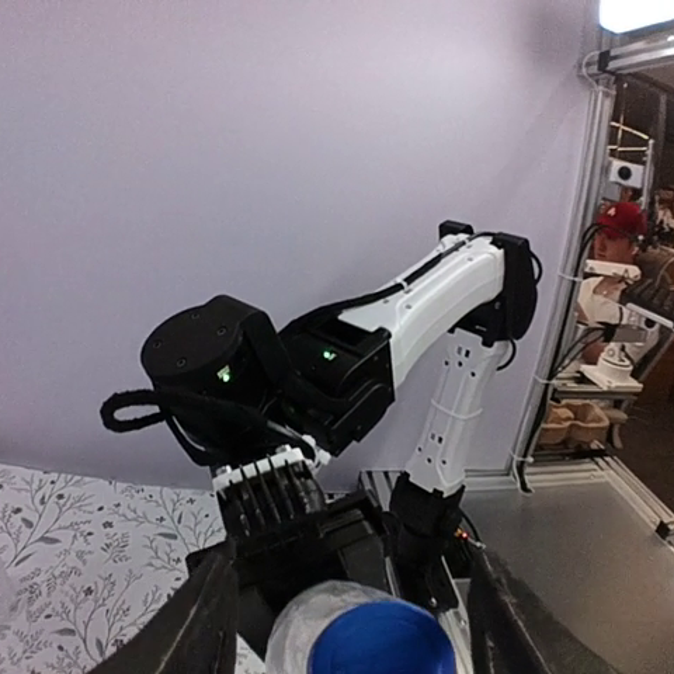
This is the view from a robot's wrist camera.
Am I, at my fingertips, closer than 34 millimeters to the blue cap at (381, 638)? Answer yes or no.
Yes.
